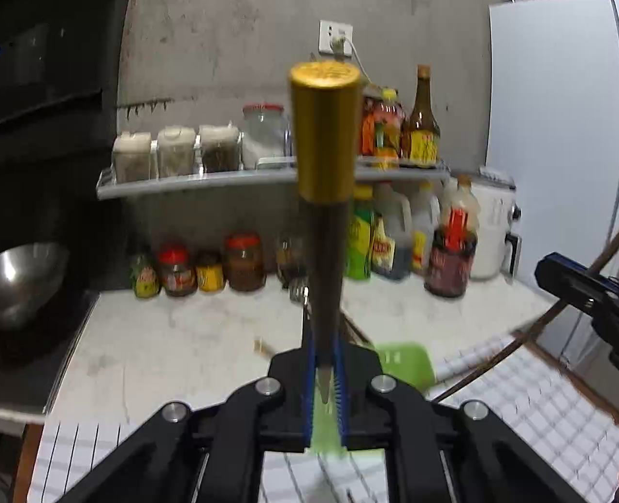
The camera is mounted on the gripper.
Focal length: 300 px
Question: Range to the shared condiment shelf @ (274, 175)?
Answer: I'd say 21.8 in.

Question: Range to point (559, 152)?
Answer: I'd say 22.5 in.

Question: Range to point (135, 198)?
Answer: I'd say 23.8 in.

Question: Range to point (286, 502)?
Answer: I'd say 9.8 in.

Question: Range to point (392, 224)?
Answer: I'd say 29.0 in.

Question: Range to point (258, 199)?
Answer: I'd say 27.5 in.

